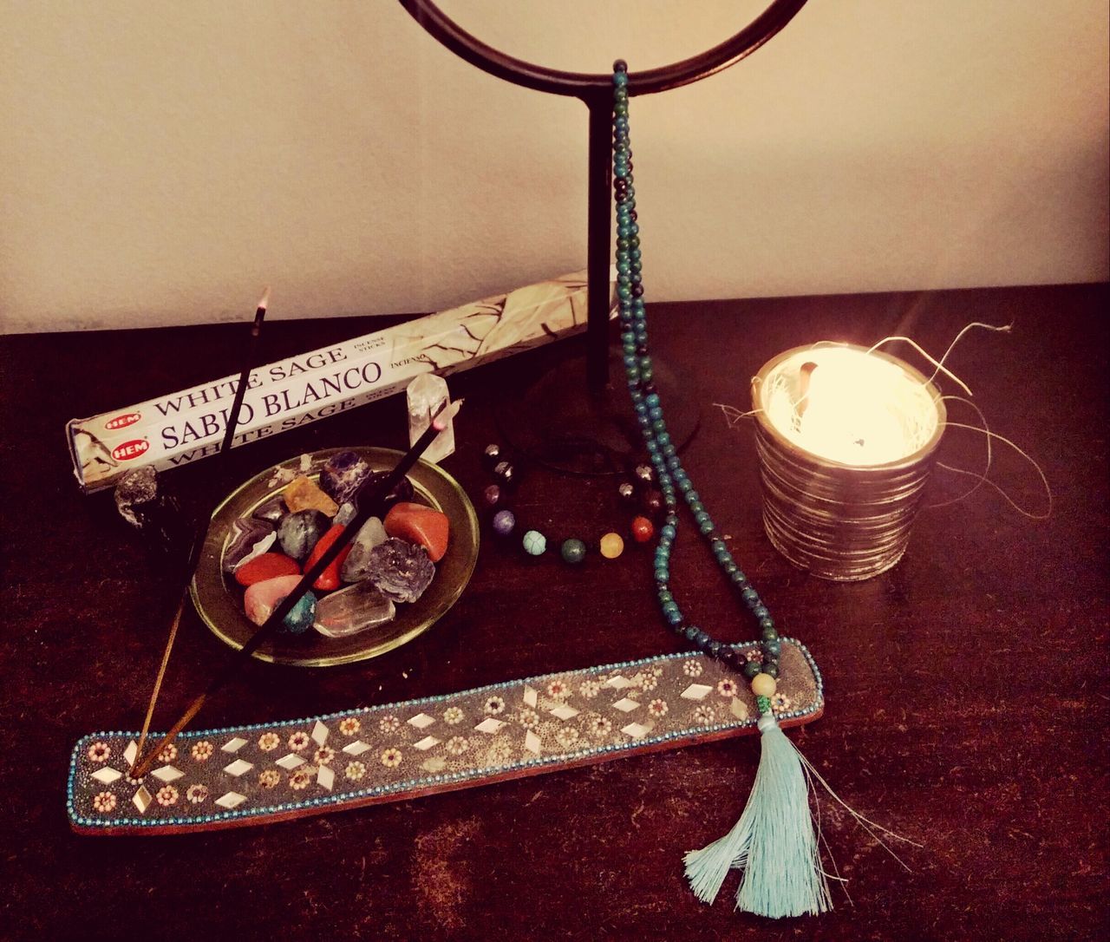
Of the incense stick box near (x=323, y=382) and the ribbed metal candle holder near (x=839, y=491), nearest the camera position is the ribbed metal candle holder.
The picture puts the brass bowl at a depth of 0.417m.
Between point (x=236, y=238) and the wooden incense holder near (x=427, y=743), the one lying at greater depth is point (x=236, y=238).
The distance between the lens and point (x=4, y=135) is 0.489m.
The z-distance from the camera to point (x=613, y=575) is 0.453m.
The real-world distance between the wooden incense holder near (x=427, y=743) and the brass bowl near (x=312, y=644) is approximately 0.056m.
